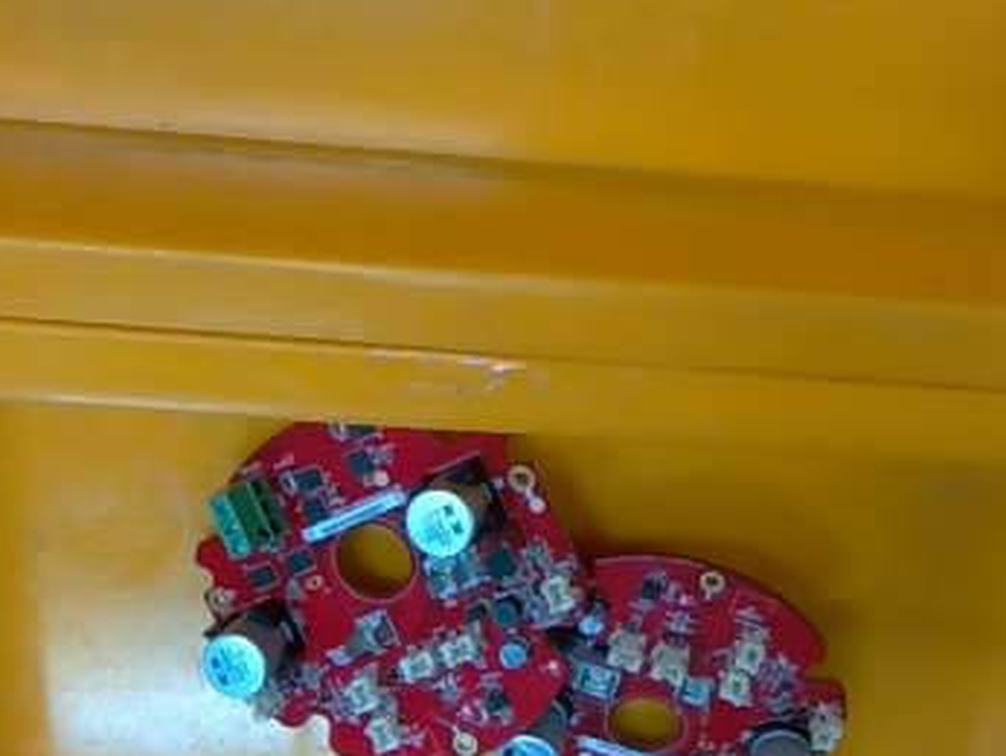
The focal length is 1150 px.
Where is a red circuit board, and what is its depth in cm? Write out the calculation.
Pixel: (443, 664)
Edge pixels: (211, 584), (579, 613)
Size in pixels = √((579 − 211)² + (613 − 584)²) = 369 px
True size ≈ 9.1 cm
Depth = focal length × true size / size in pixels = 1150 × 9.1 / 369 = 28.4 cm
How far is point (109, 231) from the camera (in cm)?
19.7
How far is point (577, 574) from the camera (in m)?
0.26
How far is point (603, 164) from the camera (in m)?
0.25
